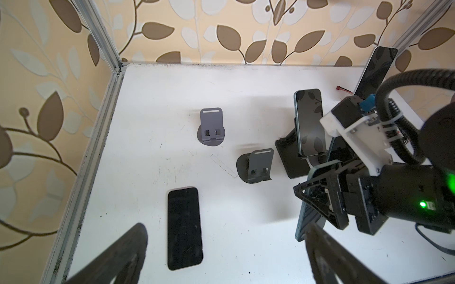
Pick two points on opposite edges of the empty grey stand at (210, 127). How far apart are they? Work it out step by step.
Physical size ≈ 6.4 cm
Edges: (199, 127), (223, 127)
Size in pixels = 223 − 199 = 24 px
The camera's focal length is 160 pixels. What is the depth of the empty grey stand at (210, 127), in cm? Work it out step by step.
Depth = focal length × physical size ÷ size in pixels = 160 × 6.4 ÷ 24 = 42.7 cm
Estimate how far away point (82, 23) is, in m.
0.47
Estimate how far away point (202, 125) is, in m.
0.41
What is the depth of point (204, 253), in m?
0.33
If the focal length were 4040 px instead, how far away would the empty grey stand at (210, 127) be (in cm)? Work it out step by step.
Depth = focal length × physical size ÷ size in pixels = 4040 × 6.4 ÷ 24 = 1077.3 cm
